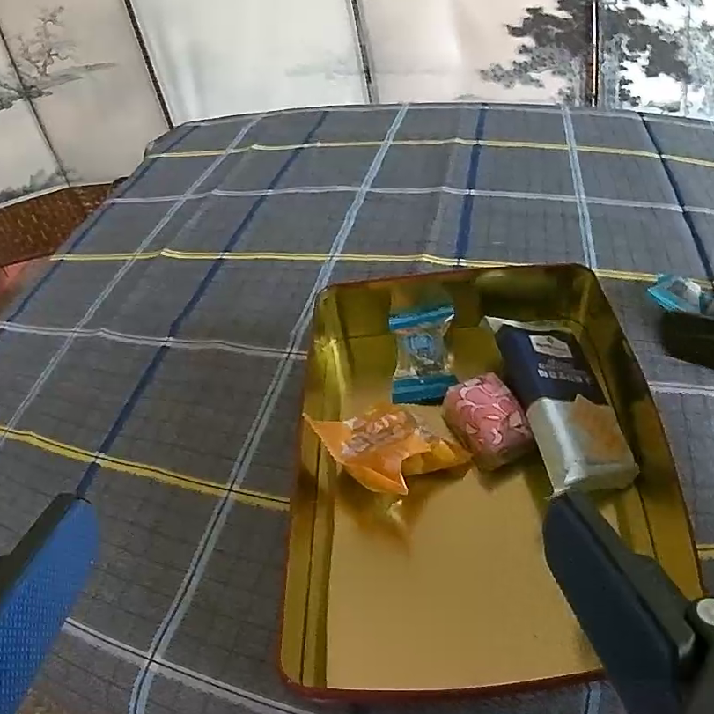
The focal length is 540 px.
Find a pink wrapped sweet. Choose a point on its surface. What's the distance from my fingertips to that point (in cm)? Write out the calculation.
Where the fingertips would meet: pixel (321, 483), depth ≈ 13.1 cm
Pink wrapped sweet: pixel (489, 421), depth ≈ 26.9 cm
Ahead = object depth − fingertip depth = 26.9 − 13.1 = 13.8 cm
Right of the fingertips ≈ 8.6 cm
Down from the fingertips ≈ 0.6 cm
Distance = √(ahead² + right² + down²) = √(13.8² + 8.6² + 0.6²) = 16.3 cm
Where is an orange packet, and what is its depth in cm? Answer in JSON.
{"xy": [387, 445], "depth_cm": 26.0}
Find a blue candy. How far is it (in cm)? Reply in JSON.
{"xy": [420, 353], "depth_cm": 31.8}
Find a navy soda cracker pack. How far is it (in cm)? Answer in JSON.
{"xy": [568, 415], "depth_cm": 25.7}
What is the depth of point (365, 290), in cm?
33.3
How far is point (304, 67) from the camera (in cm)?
108.8
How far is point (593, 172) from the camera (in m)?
0.464
